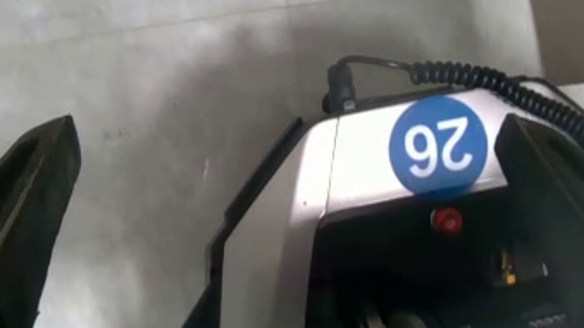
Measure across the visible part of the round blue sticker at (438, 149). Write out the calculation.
Physical size ~ 8.7 cm
Edges: (431, 99), (444, 190)
Size in pixels = sqrt((444 - 431)**2 + (190 - 99)**2) = 92 px
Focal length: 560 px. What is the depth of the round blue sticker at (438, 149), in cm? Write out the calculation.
Depth = focal length * physical size / size in pixels = 560 * 8.7 / 92 = 53.0 cm
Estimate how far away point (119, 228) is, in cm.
74.5
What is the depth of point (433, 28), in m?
0.771
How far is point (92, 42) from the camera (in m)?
0.714
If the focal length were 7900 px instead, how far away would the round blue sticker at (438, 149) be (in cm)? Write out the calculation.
Depth = focal length * physical size / size in pixels = 7900 * 8.7 / 92 = 747.1 cm
